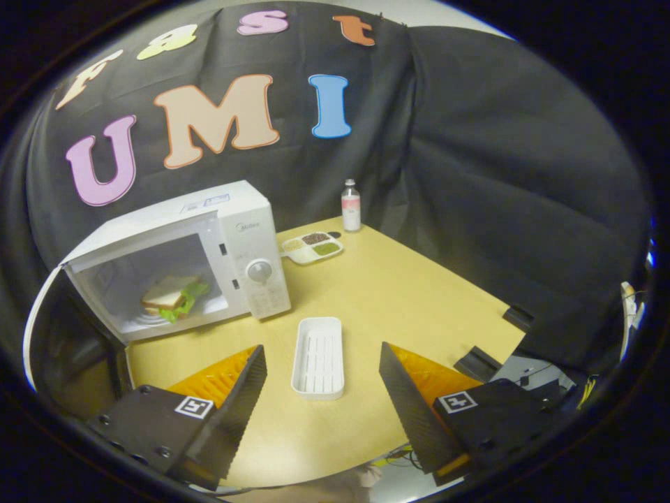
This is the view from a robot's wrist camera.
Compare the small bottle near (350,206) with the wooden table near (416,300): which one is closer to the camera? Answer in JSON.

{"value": "wooden table"}

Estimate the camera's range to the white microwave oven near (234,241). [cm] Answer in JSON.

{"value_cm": 30.7}

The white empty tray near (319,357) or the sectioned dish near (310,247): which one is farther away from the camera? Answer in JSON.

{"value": "sectioned dish"}

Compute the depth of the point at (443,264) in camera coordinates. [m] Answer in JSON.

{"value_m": 1.019}

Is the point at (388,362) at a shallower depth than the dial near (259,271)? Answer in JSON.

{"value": true}

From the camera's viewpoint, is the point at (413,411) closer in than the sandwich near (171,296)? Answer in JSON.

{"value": true}

